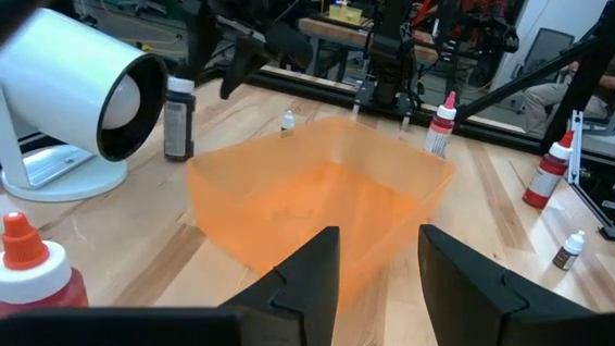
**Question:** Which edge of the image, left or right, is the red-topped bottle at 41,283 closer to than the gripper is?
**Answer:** left

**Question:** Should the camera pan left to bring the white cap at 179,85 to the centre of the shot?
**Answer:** yes

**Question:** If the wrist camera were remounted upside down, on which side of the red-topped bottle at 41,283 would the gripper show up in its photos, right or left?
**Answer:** left

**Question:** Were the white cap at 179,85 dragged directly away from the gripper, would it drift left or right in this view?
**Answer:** left

